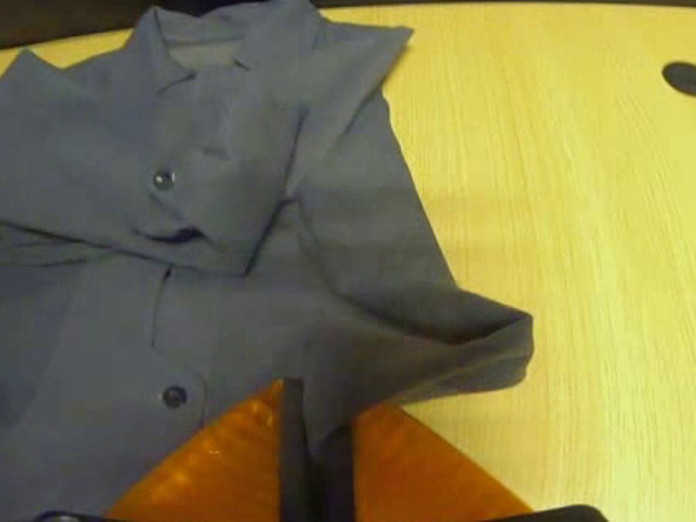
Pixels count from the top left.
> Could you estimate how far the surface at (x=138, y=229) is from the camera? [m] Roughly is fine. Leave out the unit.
0.31
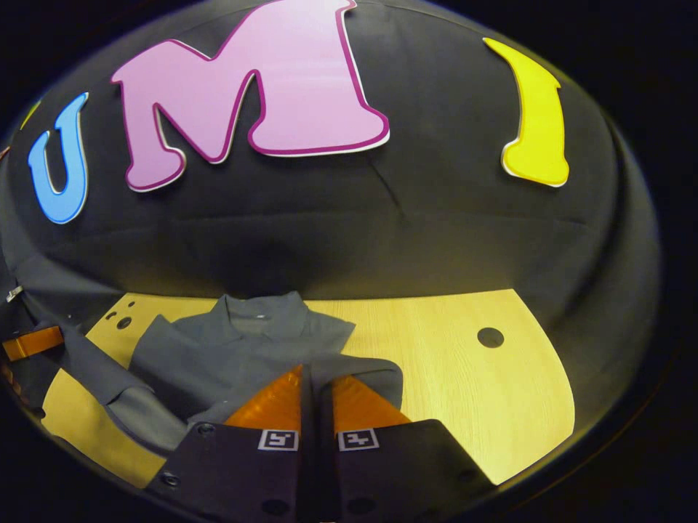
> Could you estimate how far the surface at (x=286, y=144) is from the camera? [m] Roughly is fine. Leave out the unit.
0.22
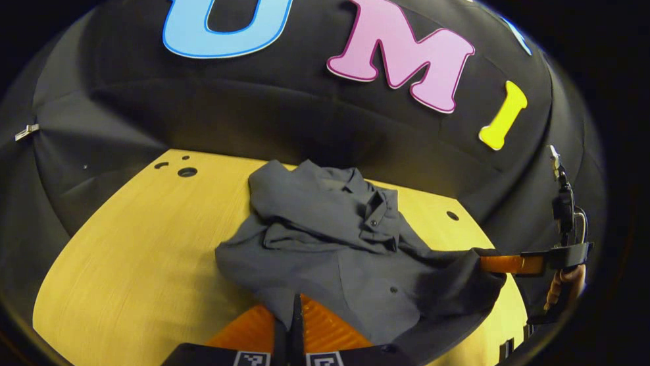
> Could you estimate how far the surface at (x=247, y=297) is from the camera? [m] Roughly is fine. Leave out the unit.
0.24
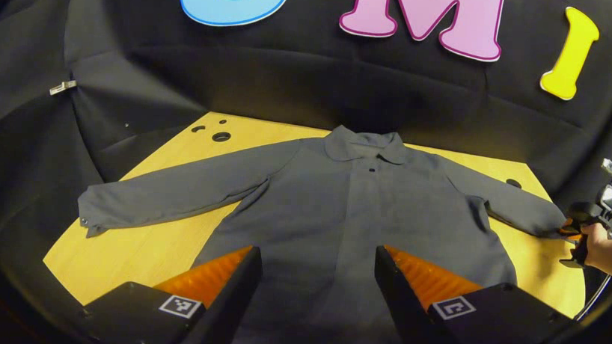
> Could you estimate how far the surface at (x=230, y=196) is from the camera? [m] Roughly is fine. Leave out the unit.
0.47
